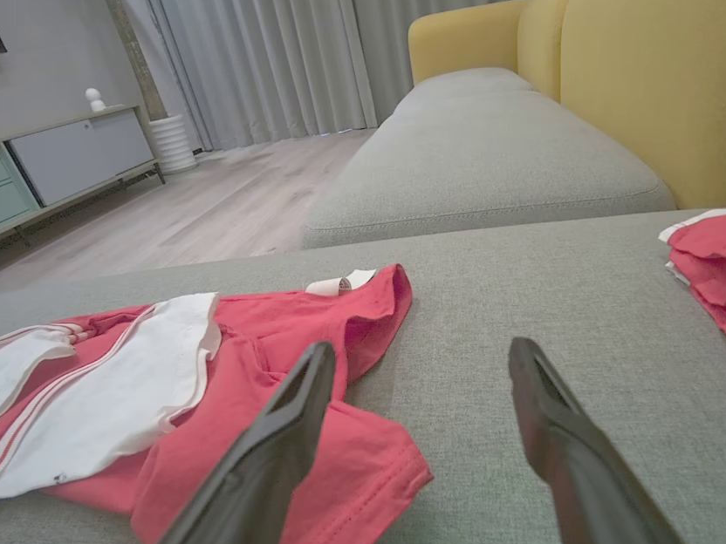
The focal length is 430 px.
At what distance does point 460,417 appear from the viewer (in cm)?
19.7

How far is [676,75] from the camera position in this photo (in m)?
0.570

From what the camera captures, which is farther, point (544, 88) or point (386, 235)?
point (544, 88)

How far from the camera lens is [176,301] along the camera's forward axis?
0.298 metres

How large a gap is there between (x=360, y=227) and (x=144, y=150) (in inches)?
109.13

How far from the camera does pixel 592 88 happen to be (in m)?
1.002

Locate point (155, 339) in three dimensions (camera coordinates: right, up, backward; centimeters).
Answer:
(-12.4, -4.2, -27.2)

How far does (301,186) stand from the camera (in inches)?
90.34

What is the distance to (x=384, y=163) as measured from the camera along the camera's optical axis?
2.584 feet

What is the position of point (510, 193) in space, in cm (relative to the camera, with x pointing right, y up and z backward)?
(20.1, 10.8, -58.0)

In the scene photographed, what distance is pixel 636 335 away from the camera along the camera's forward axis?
221 mm

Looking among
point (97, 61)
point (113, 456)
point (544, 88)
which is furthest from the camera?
point (97, 61)

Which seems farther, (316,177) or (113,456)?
(316,177)

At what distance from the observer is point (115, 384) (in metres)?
0.250

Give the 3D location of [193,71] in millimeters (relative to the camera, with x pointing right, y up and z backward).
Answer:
(-1348, 1599, -3799)

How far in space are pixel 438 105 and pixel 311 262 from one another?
3.410 ft

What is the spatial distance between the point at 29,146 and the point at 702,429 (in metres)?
2.707

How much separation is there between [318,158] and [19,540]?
2.834m

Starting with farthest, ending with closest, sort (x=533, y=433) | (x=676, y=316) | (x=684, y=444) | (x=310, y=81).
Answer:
1. (x=310, y=81)
2. (x=676, y=316)
3. (x=684, y=444)
4. (x=533, y=433)

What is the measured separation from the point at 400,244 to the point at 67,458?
0.964ft

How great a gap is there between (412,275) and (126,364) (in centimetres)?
19.8

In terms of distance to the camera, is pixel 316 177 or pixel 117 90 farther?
pixel 117 90

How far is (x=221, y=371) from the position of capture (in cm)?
22.3
